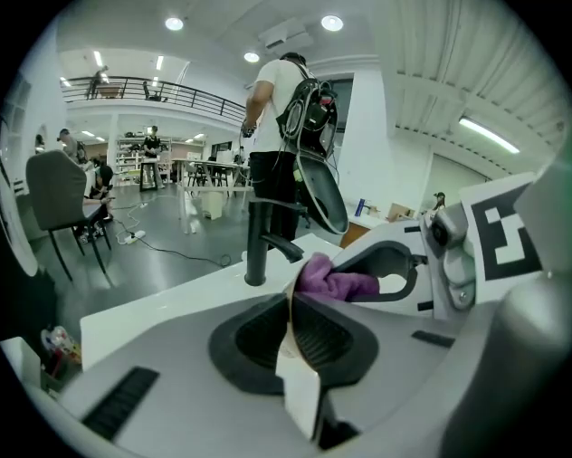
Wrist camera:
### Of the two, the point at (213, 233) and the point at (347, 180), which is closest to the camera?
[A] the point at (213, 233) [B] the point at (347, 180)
[A]

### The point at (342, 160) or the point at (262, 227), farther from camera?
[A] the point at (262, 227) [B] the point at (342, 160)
[B]

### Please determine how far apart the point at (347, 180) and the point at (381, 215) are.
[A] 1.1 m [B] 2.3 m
[A]

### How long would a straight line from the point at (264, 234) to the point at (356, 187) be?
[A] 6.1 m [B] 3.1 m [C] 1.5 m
[B]

